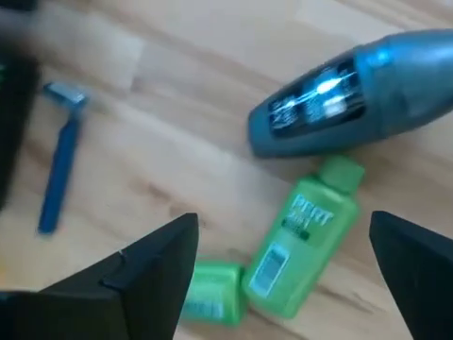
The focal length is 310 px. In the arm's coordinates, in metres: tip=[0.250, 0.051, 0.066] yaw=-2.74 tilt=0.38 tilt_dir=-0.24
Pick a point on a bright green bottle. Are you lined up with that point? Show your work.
Bright green bottle: pixel (304, 239)
Going straight down, the gripper lands at: (313, 193)
Gap right in the picture ≈ -0.003 m
Gap up in the picture ≈ -0.026 m
Picture right, in the arm's axes = (cos(yaw), sin(yaw)) = (cos(-2.74), sin(-2.74)) = (-0.920, -0.391)
Picture up, in the arm's axes = (-sin(yaw), cos(yaw)) = (0.391, -0.920)
Move = gap right · picture right + gap up · picture up = -0.003 · (-0.920, -0.391) + (-0.026) · (0.391, -0.920) = (-0.007, 0.025) m
Target = tip + move = (0.250, 0.051) + (-0.007, 0.025) = (0.243, 0.076) m
Distance to move = √((-0.007)² + 0.025²) = 0.026 m
Lined up (within 0.02 m)? 0.026 ≥ 0.02, so no
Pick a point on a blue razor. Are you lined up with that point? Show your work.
Blue razor: pixel (57, 155)
Going straight down, the gripper lands at: (313, 193)
Gap right in the picture ≈ -0.184 m
Gap up in the picture ≈ 0.014 m
Picture right, in the arm's axes = (cos(yaw), sin(yaw)) = (cos(-2.74), sin(-2.74)) = (-0.920, -0.391)
Picture up, in the arm's axes = (-sin(yaw), cos(yaw)) = (0.391, -0.920)
Move = gap right · picture right + gap up · picture up = -0.184 · (-0.920, -0.391) + 0.014 · (0.391, -0.920) = (0.175, 0.059) m
Target = tip + move = (0.250, 0.051) + (0.175, 0.059) = (0.425, 0.110) m
Distance to move = √(0.175² + 0.059²) = 0.185 m
Lined up (within 0.02 m)? 0.185 ≥ 0.02, so no
